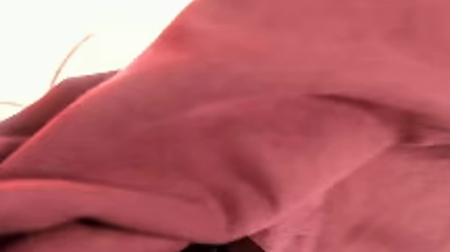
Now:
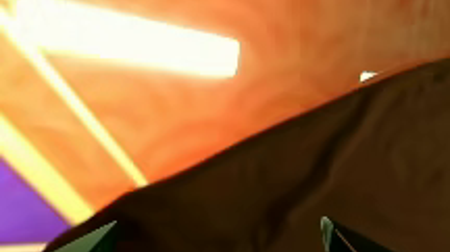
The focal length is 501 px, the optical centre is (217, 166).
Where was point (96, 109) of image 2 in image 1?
out of view
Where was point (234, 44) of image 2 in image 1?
out of view
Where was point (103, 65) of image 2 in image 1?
out of view
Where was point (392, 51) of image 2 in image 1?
out of view
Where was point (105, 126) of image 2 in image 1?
out of view
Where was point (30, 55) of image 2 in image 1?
out of view
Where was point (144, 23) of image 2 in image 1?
out of view
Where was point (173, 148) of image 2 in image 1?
out of view
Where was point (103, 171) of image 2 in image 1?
out of view
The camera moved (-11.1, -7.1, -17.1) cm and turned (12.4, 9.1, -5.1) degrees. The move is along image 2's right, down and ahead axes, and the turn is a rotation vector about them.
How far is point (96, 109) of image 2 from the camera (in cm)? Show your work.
Match in image 1: out of view, so can't triangulate
Depth by eye ≈ 26.4 cm
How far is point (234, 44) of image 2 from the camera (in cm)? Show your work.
Match in image 1: out of view, so can't triangulate
Depth by eye ≈ 29.9 cm
